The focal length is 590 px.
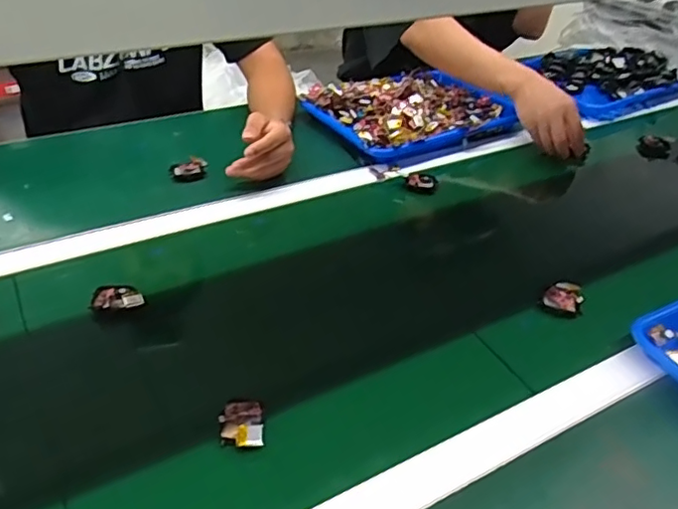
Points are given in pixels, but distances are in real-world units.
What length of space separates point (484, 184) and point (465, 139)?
0.129 metres

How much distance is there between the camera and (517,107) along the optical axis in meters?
0.947

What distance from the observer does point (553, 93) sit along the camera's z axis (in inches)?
35.67

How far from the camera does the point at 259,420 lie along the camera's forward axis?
20.19 inches

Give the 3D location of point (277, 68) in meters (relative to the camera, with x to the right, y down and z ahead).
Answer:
(-0.104, -0.315, 0.999)

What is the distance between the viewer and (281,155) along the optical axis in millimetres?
815

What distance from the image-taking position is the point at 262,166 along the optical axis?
804 millimetres

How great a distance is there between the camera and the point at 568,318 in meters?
0.649

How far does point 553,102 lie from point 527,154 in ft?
0.325

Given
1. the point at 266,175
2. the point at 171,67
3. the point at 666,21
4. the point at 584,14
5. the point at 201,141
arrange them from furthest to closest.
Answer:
the point at 584,14 → the point at 666,21 → the point at 171,67 → the point at 201,141 → the point at 266,175

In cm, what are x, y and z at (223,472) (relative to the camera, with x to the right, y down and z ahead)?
(-9.3, 17.6, 47.5)

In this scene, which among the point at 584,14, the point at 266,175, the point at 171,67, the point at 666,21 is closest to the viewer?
the point at 266,175

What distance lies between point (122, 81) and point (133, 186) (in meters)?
0.315

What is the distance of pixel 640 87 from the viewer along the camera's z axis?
3.742 feet

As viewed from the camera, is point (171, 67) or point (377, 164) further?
point (171, 67)

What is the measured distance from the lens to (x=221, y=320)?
147.1 cm

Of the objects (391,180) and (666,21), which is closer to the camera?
(391,180)

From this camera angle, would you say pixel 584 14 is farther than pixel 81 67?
Yes

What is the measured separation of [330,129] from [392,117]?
4.04 inches

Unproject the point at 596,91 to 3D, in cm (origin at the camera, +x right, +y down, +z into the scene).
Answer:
(50.6, -31.9, 116.0)

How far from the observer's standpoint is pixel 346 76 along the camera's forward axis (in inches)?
53.08

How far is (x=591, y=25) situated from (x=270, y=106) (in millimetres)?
849

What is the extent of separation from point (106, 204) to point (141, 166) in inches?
3.90
